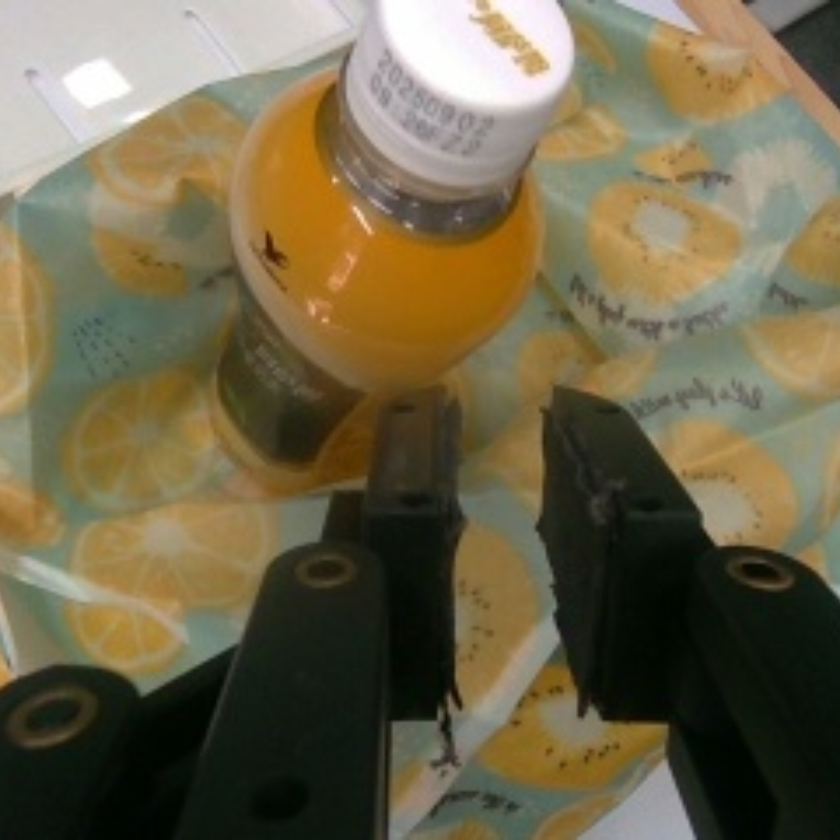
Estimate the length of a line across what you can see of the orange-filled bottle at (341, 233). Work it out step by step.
True size ≈ 5.5 cm
Endpoints: (231, 215), (535, 265)
Size in pixels = √((535 - 231)² + (265 - 215)²) = 308 px
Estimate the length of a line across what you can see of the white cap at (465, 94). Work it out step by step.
True size ≈ 3.0 cm
Endpoints: (348, 94), (561, 94)
Size in pixels = 561 - 348 = 213 px
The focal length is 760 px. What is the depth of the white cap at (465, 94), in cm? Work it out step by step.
Distance from the camera = focal length × true size / size in pixels = 760 × 3.0 / 213 = 10.7 cm
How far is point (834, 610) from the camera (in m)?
0.07
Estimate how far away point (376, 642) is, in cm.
6.2
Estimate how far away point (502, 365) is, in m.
0.26
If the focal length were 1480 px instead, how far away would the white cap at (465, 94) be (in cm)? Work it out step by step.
Distance from the camera = focal length × true size / size in pixels = 1480 × 3.0 / 213 = 20.8 cm
